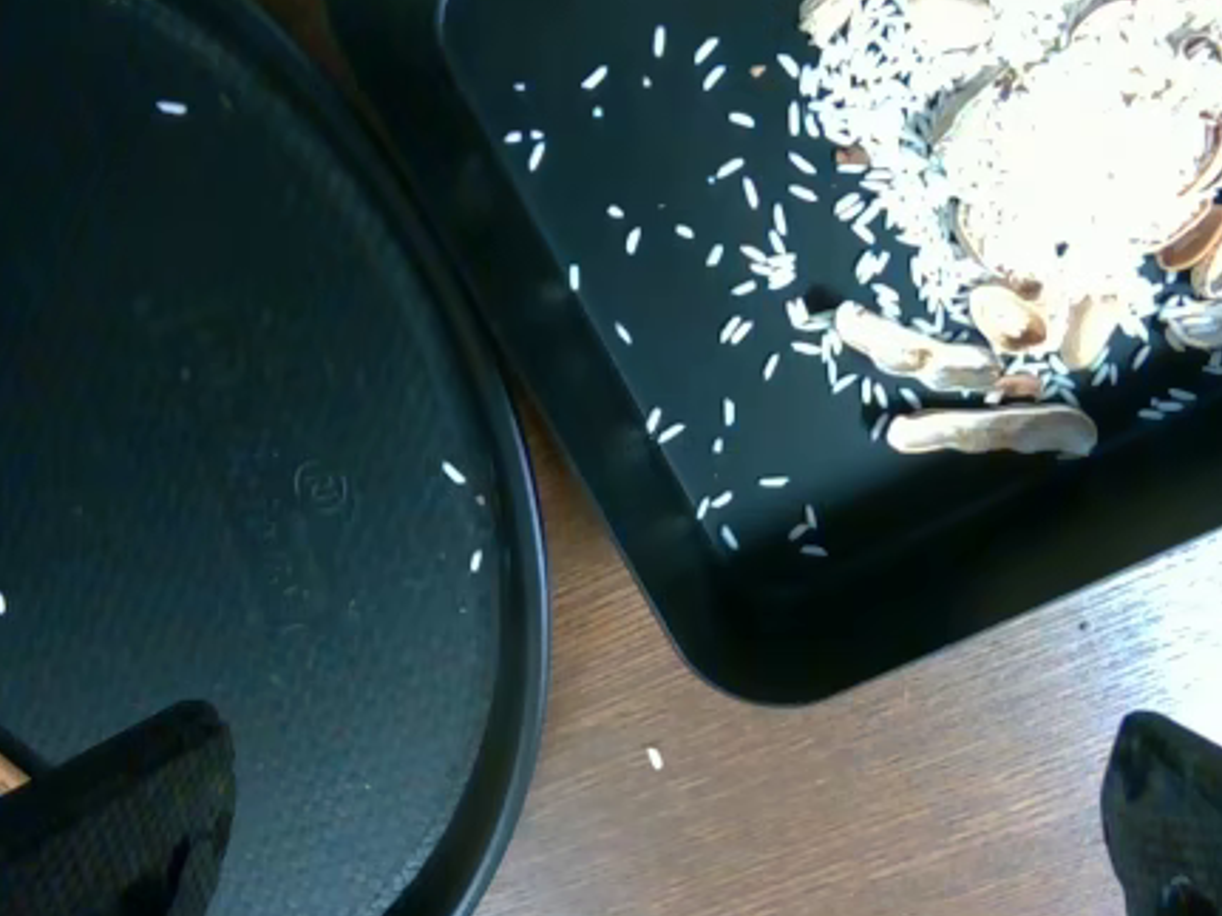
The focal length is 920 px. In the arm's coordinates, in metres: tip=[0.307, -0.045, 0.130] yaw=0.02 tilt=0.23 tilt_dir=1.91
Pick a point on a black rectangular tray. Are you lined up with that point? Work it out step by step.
Black rectangular tray: pixel (486, 4)
Spot straight below the gripper: (707, 447)
Gap right in the picture ≈ -0.052 m
Gap up in the picture ≈ 0.102 m
Picture right, in the arm's axes = (cos(yaw), sin(yaw)) = (cos(0.02), sin(0.02)) = (1.000, 0.020)
Picture up, in the arm's axes = (-sin(yaw), cos(yaw)) = (-0.020, 1.000)
Move = gap right × picture right + gap up × picture up = -0.052 × (1.000, 0.020) + 0.102 × (-0.020, 1.000) = (-0.054, 0.101) m
New position = tip + move = (0.307, -0.045) + (-0.054, 0.101) = (0.253, 0.056) m
Length of the move = √((-0.054)² + 0.101²) = 0.115 m
Lined up (within 0.02 m)? 0.115 ≥ 0.02, so no
